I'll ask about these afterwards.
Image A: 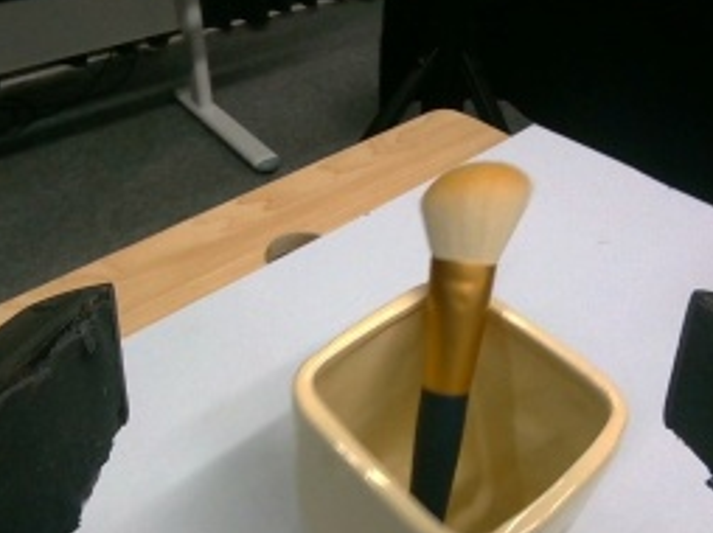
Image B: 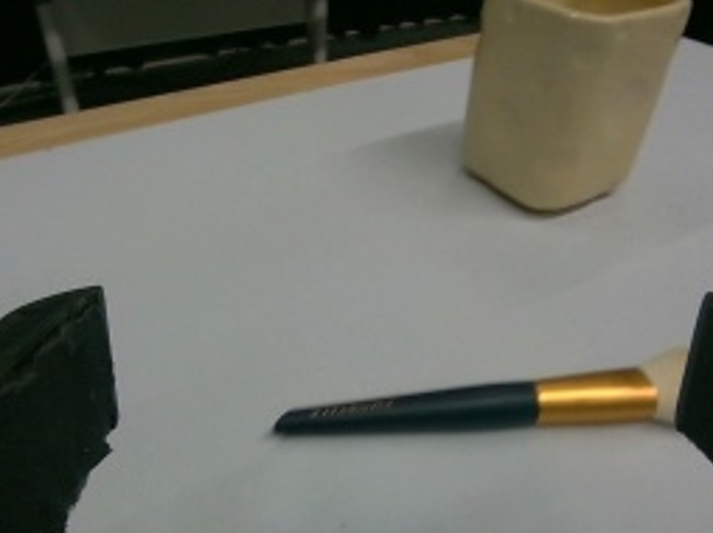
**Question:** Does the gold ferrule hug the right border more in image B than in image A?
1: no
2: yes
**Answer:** 2: yes

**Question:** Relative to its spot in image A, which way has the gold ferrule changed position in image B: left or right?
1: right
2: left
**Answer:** 1: right

